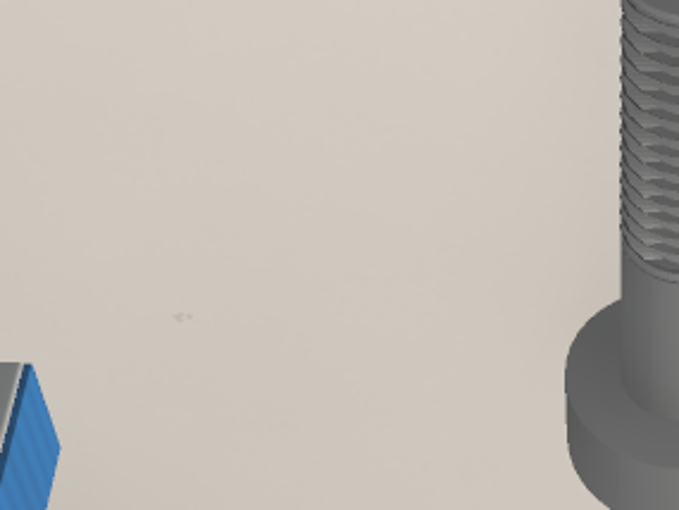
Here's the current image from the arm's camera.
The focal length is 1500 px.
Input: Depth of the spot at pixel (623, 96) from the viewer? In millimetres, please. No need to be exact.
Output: 102
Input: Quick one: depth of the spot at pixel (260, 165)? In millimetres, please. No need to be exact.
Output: 123
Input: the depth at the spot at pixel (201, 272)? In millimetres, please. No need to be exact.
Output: 133
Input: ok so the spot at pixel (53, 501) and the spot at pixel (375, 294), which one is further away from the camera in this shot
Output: spot at pixel (53, 501)
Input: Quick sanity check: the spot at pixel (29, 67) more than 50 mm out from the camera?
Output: Yep
